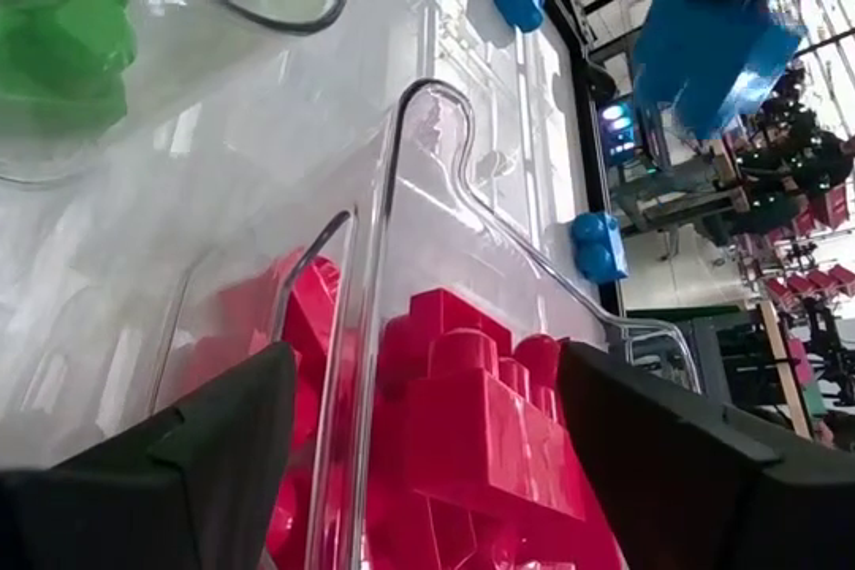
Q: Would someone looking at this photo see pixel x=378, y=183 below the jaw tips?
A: no
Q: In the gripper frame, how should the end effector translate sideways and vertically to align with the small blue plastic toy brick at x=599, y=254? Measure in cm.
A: 20.0 right, then 8.8 down
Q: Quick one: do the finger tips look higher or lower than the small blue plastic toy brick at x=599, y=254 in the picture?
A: lower
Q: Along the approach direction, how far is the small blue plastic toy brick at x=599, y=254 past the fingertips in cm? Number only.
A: 37.6
